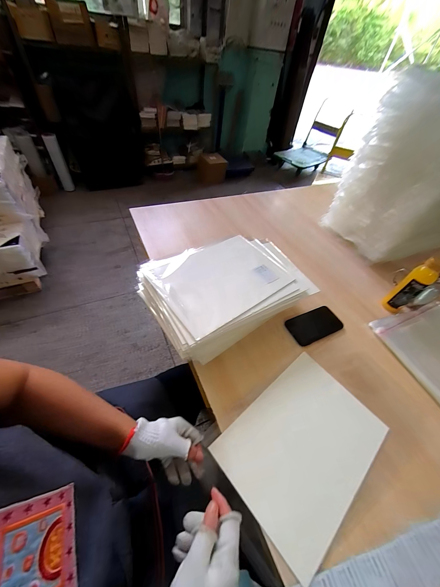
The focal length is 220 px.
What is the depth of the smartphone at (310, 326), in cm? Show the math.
Edges: (291, 335), (335, 315)
Real span across the line of sight ≈ 12.6 cm
Apparent span = √((335 - 291)² + (335 - 315)²) = 48 px
Distance = focal length × real span / apparent span = 220 × 12.6 / 48 = 57.8 cm
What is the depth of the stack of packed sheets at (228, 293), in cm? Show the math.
Edges: (160, 327), (280, 249)
Real span across the line of sight ≈ 35.4 cm
Apparent span = √((280 - 160)² + (327 - 249)²) = 143 px
Distance = focal length × real span / apparent span = 220 × 35.4 / 143 = 54.5 cm
